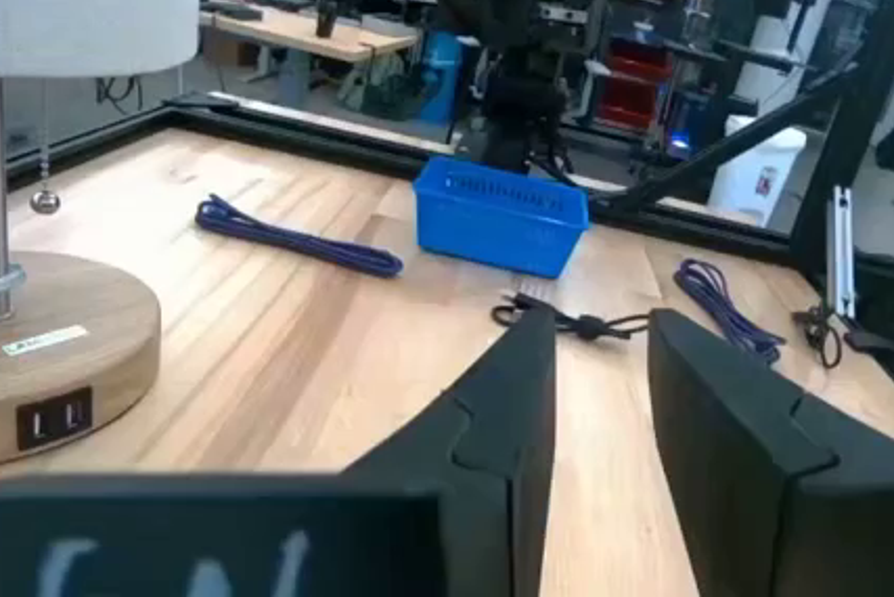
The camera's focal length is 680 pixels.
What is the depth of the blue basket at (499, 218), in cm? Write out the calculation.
Physical span: about 13.8 cm
Edge pixels: (418, 199), (579, 237)
Apparent span = sqrt((579 - 418)^2 + (237 - 199)^2) = 165 px
Distance = focal length * physical span / apparent span = 680 * 13.8 / 165 = 56.9 cm
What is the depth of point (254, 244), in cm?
52.6
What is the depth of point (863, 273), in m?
0.79
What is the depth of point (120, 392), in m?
0.32
